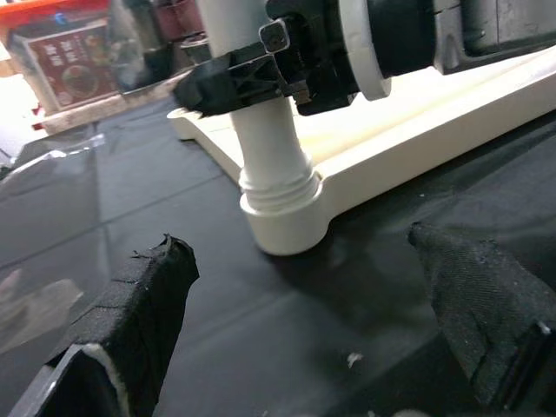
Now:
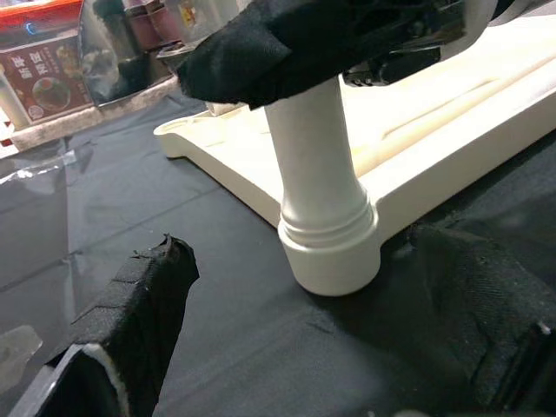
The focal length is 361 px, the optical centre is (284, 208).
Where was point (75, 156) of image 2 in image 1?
[104, 139]
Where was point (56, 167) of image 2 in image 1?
[86, 148]
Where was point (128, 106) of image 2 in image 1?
[151, 94]
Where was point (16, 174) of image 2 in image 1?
[50, 154]
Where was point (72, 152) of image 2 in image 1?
[101, 135]
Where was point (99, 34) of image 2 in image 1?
[126, 24]
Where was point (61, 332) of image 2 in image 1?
[96, 285]
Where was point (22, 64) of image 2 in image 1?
[53, 52]
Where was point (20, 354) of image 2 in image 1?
[63, 301]
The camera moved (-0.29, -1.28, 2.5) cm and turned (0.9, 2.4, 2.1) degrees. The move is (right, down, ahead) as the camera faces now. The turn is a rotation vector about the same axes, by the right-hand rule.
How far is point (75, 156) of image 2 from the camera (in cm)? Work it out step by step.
Match in image 1: (104, 139)
Lens distortion: small
Without the rotation = (104, 139) rotated by (-0.9, -2.4, -2.1) degrees = (83, 150)
Parallax in x = 83 - 75 = 8 px, too small to triangulate
Estimated depth ≈ 55.3 cm
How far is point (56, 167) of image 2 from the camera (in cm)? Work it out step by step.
Match in image 1: (86, 148)
Lens distortion: small
Without the rotation = (86, 148) rotated by (-0.9, -2.4, -2.1) degrees = (64, 160)
Parallax in x = 64 - 56 = 8 px, too small to triangulate
Estimated depth ≈ 53.4 cm
